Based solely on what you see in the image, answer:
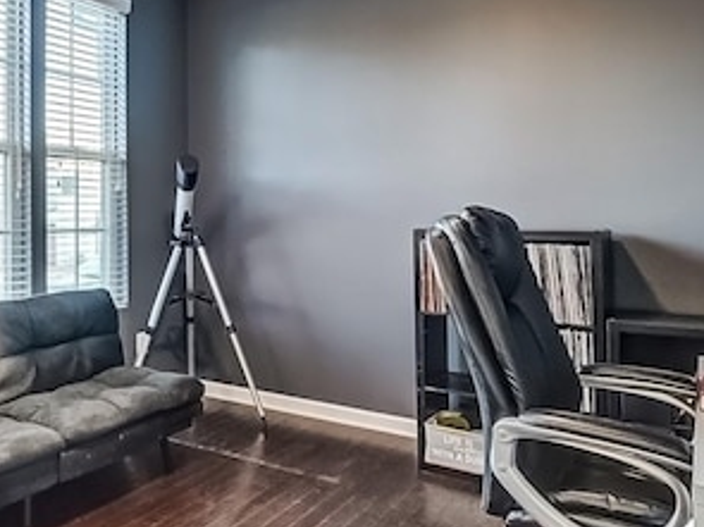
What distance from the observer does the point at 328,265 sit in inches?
162

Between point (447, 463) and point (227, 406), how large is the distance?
1.53m

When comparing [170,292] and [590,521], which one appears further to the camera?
[170,292]

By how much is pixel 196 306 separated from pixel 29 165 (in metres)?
1.49

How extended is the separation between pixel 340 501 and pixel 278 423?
1.09 m

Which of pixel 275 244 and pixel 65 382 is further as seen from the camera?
pixel 275 244

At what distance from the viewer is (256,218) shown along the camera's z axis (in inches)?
170

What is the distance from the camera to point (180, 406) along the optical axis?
3.12m

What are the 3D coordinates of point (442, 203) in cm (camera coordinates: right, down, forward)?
(45, -33, 379)

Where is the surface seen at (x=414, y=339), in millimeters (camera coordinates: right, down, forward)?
(298, 393, 3838)

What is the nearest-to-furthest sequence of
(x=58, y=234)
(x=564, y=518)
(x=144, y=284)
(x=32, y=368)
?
(x=564, y=518) < (x=32, y=368) < (x=58, y=234) < (x=144, y=284)

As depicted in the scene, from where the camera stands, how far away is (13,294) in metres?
3.36

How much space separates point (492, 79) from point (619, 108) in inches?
23.3

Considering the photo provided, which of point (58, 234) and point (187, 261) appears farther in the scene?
point (187, 261)

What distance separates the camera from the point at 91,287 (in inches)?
151

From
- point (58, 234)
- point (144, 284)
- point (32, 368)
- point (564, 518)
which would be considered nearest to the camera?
point (564, 518)

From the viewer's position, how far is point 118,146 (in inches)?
157

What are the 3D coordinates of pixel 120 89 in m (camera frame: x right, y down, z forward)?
(-1.40, -1.06, 3.96)

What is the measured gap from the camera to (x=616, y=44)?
11.2 feet

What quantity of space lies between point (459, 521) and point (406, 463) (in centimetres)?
62

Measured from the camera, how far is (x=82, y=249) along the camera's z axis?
378 cm

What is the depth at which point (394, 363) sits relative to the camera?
3.95 metres

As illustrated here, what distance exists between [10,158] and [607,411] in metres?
2.96
